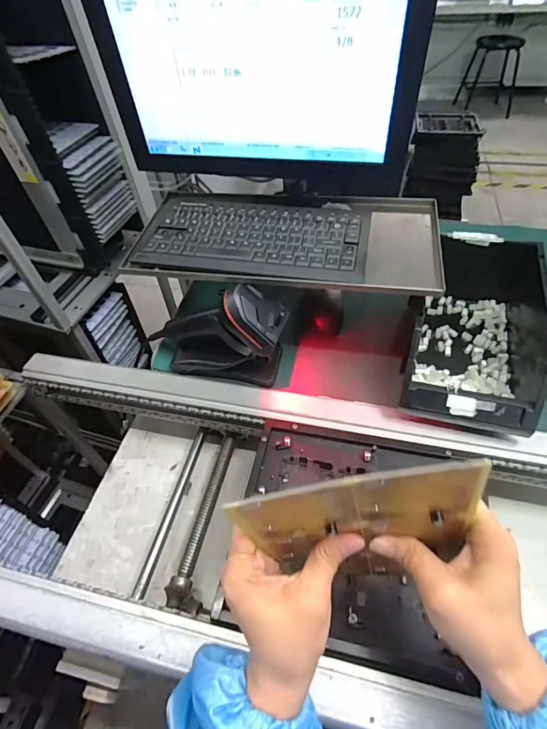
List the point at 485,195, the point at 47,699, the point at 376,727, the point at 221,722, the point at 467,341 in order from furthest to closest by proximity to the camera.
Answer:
the point at 485,195, the point at 47,699, the point at 467,341, the point at 376,727, the point at 221,722

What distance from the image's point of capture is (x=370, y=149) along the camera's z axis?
0.465 meters

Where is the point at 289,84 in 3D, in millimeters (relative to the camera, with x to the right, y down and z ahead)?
(17, -299, 428)

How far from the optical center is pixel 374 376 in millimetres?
558

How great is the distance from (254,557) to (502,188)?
233.4cm

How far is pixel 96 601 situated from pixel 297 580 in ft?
0.854

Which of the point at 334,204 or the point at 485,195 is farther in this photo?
the point at 485,195

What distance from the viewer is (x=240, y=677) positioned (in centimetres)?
27.7

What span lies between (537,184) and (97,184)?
2.206 metres

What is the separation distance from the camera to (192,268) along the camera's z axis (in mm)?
507

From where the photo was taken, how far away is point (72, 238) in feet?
2.397

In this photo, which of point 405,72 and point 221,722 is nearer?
point 221,722

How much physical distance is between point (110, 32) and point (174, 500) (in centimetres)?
55.9

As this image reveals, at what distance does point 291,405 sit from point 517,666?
1.152 feet

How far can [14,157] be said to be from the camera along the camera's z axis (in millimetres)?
608

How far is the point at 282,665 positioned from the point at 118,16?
595mm

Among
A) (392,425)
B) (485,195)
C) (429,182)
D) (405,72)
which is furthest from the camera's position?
(485,195)

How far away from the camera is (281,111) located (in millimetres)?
451

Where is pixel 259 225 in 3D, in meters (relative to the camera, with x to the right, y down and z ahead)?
(-0.018, -0.185, 0.532)

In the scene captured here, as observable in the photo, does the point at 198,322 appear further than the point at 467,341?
No

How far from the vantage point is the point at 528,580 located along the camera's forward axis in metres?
0.495

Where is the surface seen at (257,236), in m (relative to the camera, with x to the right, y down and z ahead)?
(-0.021, -0.166, 0.519)

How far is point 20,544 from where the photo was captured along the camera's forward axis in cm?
69.9
